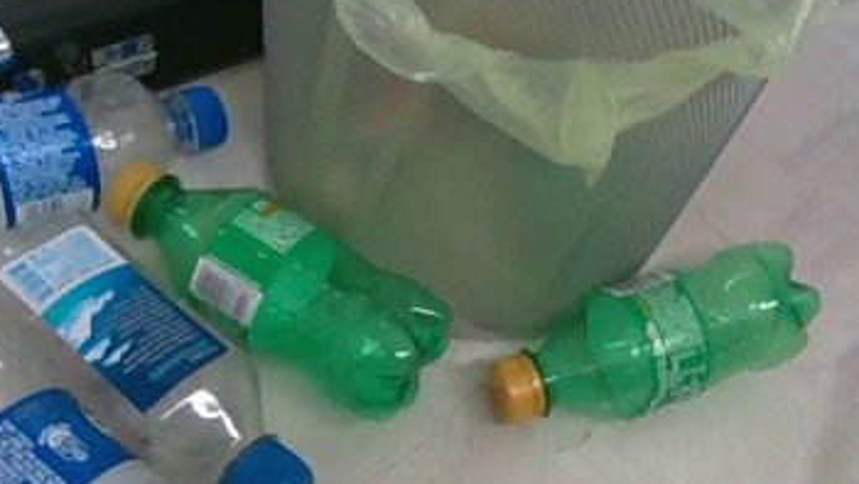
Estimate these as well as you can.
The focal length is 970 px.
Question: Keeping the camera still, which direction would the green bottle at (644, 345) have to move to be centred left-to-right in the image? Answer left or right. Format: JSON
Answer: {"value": "left"}

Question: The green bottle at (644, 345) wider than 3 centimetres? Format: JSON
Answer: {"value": true}

